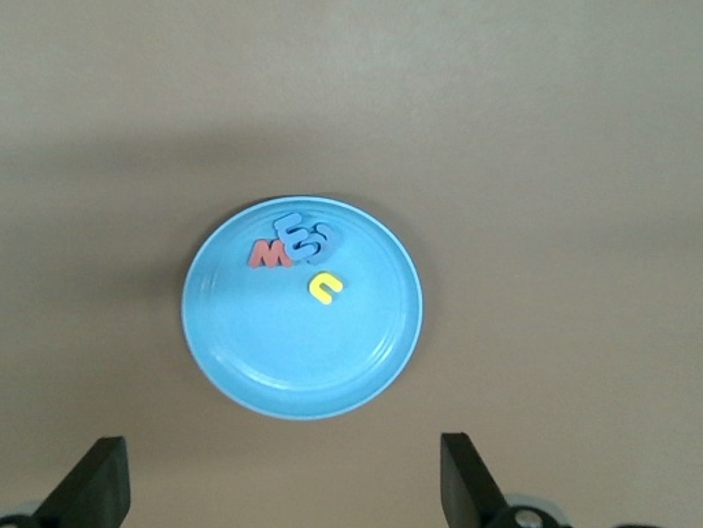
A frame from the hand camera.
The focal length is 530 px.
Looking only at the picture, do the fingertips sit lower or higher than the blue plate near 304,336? Lower.
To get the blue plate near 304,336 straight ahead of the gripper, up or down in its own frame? Down.
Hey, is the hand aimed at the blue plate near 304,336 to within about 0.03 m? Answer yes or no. No.
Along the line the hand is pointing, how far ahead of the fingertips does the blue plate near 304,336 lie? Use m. 0.300 m.
